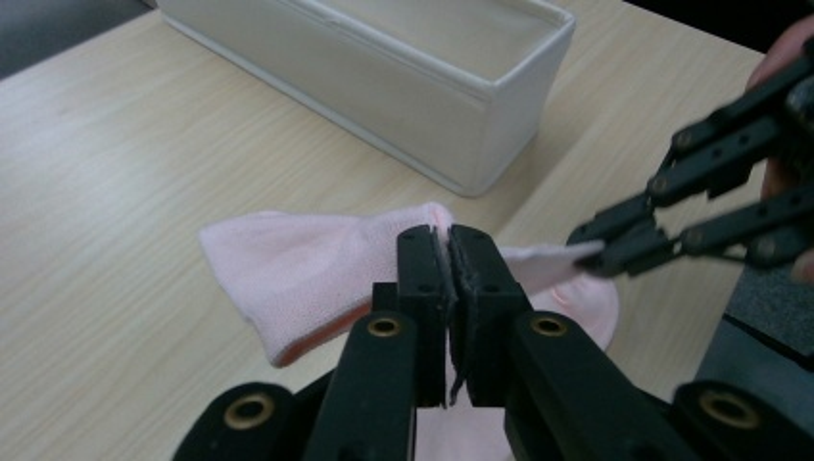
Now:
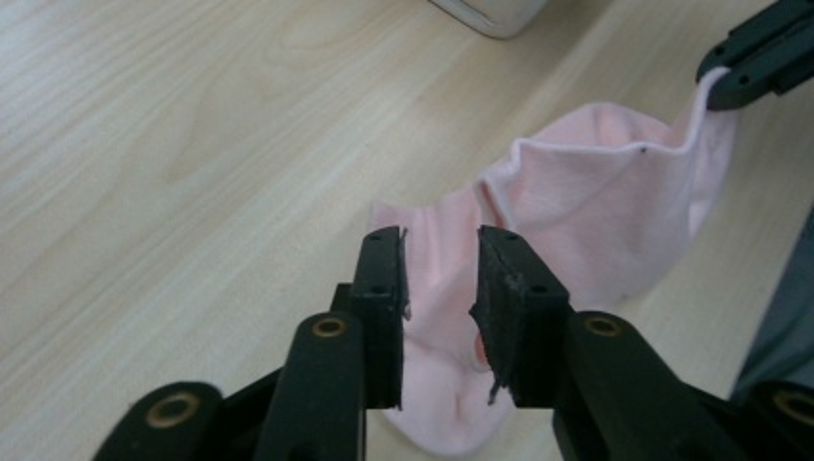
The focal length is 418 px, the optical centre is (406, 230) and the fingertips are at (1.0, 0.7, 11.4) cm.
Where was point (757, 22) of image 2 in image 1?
[611, 213]
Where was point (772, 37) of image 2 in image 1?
[624, 230]
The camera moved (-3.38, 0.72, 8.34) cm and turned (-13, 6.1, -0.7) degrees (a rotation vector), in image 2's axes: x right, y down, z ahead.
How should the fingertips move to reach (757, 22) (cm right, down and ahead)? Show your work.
In image 1: (611, 213)
Lens distortion: small
With the camera's turn undone = (611, 213) rotated by (13, -6.1, 0.7) degrees = (565, 121)
Disparity in x = 565 − 757 = -192 px
Pixels from centre = 565 − 406 = 159 px
Depth = (focal length × move right − pixels from centre × move ahead) / disparity = (418 × (-3.38) − 159 × 8.34) / (-192) = (-1412.84 − 1326.06) / (-192) = -2738.9 / (-192) = 14.3 cm
Right of the camera = (x − centre x) × depth / focal length = (757 − 406) × 14.3 / 418 = 12.0 cm
Down from the camera = (y − centre y) × depth / focal length = (22 − 230) × 14.3 / 418 = -7.1 cm
From the fingertips = (right, down, depth) − fingertips = (12.0, -7.1, 14.3) − (1.0, 0.7, 11.4) = (11.0, -7.8, 2.9) cm
If I closed now, would that point be between the fingertips? no
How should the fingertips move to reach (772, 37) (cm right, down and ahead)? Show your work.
In image 1: (624, 230)
Lens distortion: small
With the camera's turn undone = (624, 230) rotated by (13, -6.1, 0.7) degrees = (575, 138)
Disparity in x = 575 − 772 = -197 px
Pixels from centre = 575 − 406 = 169 px
Depth = (focal length × move right − pixels from centre × move ahead) / disparity = (418 × (-3.38) − 169 × 8.34) / (-197) = (-1412.84 − 1409.46) / (-197) = -2822.3 / (-197) = 14.3 cm
Right of the camera = (x − centre x) × depth / focal length = (772 − 406) × 14.3 / 418 = 12.5 cm
Down from the camera = (y − centre y) × depth / focal length = (37 − 230) × 14.3 / 418 = -6.6 cm
From the fingertips = (right, down, depth) − fingertips = (12.5, -6.6, 14.3) − (1.0, 0.7, 11.4) = (11.5, -7.3, 2.9) cm
If I closed now, would that point be between the fingertips? no
